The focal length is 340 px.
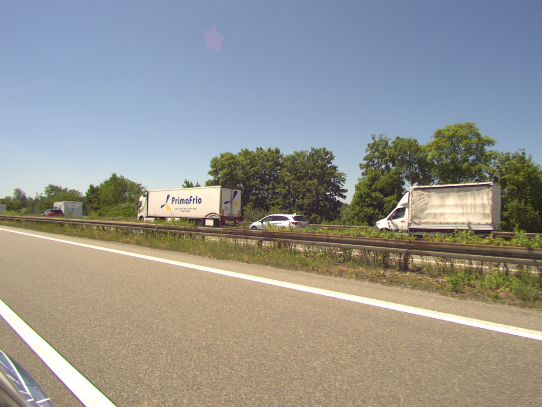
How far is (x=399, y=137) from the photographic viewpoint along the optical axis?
109 feet

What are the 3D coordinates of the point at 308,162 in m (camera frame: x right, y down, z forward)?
(4.61, -4.92, 41.45)

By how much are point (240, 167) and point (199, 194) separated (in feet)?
44.0

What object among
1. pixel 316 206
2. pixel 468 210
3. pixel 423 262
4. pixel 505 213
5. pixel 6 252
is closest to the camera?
pixel 423 262

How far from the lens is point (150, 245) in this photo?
527 inches

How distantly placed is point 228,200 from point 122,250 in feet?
59.4

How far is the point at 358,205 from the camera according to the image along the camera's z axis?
1407 inches

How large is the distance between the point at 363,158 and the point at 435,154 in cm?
889

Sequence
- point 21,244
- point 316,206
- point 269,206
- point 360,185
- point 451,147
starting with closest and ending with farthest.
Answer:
point 21,244
point 451,147
point 360,185
point 316,206
point 269,206

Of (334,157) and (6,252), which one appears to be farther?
(334,157)

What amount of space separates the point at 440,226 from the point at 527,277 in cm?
1382

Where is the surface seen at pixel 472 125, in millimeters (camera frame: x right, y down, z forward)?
(17834, -6730, 29245)

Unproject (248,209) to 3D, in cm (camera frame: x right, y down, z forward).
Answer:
(-206, 50, 3078)

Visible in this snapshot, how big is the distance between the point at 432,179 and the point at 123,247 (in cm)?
2866

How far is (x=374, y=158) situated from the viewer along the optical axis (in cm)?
3431

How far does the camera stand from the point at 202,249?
1143cm

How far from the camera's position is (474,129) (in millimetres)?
28778

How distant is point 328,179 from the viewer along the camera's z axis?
4374 cm

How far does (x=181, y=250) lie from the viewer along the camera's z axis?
12145 millimetres

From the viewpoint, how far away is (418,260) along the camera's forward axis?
297 inches

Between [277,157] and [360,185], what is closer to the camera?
[360,185]

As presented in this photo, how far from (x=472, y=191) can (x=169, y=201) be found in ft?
95.5

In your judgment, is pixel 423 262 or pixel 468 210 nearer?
pixel 423 262
